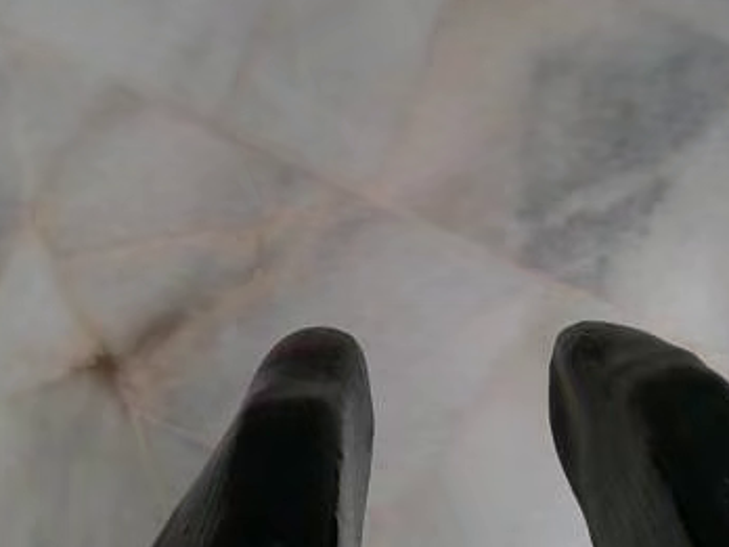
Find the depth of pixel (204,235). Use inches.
28.1

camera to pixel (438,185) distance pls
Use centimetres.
70.7

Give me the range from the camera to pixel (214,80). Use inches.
29.6

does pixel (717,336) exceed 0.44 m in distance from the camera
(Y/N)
Y

